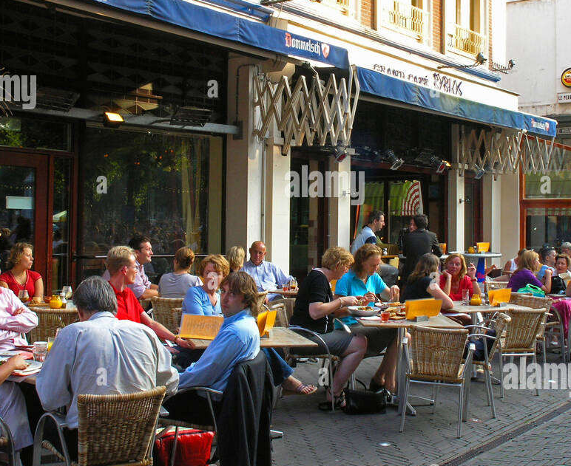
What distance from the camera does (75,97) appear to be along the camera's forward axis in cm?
992

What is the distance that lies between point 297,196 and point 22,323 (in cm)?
723

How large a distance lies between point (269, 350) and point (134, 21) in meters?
4.05

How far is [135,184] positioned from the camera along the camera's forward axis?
11.0 metres

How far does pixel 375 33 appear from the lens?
1403 cm

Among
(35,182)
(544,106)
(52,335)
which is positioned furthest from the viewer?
(544,106)

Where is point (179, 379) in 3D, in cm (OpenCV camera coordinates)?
(-65, 90, 506)

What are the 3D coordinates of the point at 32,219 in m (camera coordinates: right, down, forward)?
(-3.01, -0.16, 9.88)

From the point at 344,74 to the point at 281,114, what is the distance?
1.20 m

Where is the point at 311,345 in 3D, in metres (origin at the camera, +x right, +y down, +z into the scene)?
(0.20, 0.90, 6.51)

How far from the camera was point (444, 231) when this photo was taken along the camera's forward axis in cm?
1804

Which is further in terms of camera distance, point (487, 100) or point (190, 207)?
point (487, 100)

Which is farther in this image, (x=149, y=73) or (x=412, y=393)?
(x=149, y=73)

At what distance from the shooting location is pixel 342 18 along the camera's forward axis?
13579 mm

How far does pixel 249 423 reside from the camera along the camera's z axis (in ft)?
16.0

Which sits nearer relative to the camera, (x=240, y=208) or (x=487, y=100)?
(x=240, y=208)

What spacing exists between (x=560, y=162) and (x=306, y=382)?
12034mm

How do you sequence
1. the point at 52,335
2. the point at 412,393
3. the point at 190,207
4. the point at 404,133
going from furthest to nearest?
the point at 404,133 > the point at 190,207 > the point at 412,393 > the point at 52,335

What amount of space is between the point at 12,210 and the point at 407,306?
16.2ft

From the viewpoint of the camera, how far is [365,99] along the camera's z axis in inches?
506

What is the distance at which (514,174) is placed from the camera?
1932 cm

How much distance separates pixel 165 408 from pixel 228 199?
705 centimetres

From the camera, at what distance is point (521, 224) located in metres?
19.2
